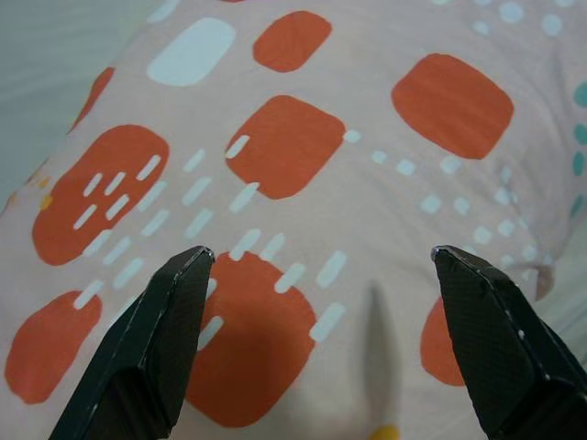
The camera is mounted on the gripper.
[INFO] the spot at (35,181) distance from the spot at (170,118) (centimeters): 10.6
[INFO] the spot at (131,422) distance from the spot at (464,38) (centimeters): 22.5
[INFO] the spot at (497,104) distance from the spot at (559,324) (centimeters): 16.5
[INFO] viewer distance to the spot at (170,118) (centimeters): 20.6
[INFO] estimated depth of the spot at (202,252) (centimeters): 10.6
[INFO] depth reading for the spot at (559,324) (centimeters): 25.4
